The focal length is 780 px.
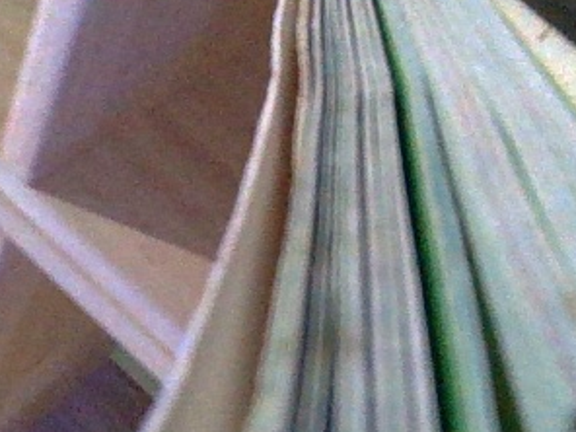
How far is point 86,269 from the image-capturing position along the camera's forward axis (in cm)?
30.2

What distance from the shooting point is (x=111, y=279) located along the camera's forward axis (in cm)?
30.0

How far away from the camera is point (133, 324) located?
0.307m

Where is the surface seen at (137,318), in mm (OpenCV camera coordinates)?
(-59, 40, 302)

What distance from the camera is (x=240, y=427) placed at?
2.75 inches

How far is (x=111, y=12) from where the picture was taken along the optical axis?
25.0cm

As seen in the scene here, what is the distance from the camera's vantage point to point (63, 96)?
0.882 feet

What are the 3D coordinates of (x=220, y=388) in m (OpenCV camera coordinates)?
(-0.006, 0.016, 0.069)

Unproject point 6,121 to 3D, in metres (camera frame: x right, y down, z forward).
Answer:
(-0.113, -0.038, 0.310)

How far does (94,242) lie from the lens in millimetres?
300

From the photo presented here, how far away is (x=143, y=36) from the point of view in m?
0.284

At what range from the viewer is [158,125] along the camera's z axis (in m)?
0.349

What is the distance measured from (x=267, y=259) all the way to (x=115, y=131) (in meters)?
0.271
